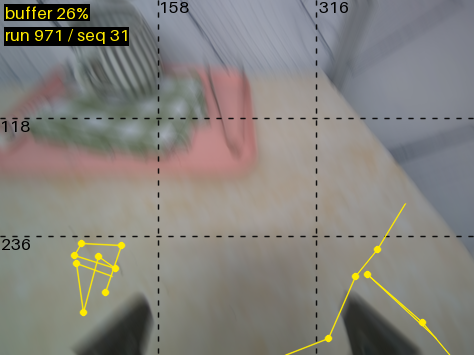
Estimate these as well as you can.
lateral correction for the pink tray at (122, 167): left
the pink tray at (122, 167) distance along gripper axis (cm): 14
